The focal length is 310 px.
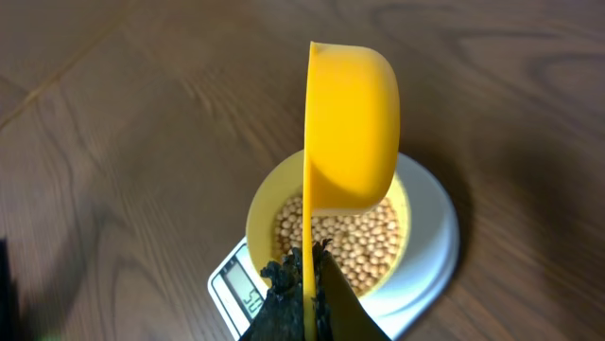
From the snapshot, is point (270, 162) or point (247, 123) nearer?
point (270, 162)

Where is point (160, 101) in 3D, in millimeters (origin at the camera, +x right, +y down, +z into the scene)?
(-231, -111, 507)

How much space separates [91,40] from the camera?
72.3cm

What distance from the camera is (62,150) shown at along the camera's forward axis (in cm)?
55.9

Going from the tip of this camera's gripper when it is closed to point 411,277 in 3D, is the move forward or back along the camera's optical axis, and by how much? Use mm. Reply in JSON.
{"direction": "forward", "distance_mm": 123}

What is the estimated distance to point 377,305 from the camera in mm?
220

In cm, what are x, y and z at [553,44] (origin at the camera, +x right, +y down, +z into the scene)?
(24.7, -12.1, 29.5)

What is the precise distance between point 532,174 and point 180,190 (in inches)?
14.90

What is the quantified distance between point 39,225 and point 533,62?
0.69 m

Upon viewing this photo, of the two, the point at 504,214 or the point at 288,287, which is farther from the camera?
the point at 504,214

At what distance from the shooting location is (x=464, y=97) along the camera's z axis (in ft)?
1.00

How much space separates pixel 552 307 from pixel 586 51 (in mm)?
232

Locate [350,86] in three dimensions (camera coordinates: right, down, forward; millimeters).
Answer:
(15, -25, 93)

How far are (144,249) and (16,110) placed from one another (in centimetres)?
62.1

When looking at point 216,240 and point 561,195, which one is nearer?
point 561,195

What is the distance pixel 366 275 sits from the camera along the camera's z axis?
219 millimetres

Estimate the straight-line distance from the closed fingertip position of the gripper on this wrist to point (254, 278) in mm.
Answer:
201

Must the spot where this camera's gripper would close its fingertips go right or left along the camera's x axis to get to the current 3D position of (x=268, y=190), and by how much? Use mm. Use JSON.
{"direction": "left", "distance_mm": 25}

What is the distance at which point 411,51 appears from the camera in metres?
0.36

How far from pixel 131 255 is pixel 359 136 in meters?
0.38

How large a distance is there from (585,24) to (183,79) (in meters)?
0.52

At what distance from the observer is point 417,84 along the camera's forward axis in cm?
33.3

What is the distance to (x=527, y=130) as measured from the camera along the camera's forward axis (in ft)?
0.88

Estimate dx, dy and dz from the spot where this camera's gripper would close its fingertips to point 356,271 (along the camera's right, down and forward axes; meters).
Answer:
(0.042, 0.039, 0.127)

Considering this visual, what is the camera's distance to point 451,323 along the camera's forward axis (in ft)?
0.75

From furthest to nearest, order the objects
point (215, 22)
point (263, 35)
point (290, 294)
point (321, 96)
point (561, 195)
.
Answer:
1. point (215, 22)
2. point (263, 35)
3. point (561, 195)
4. point (321, 96)
5. point (290, 294)

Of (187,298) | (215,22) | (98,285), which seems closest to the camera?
(187,298)
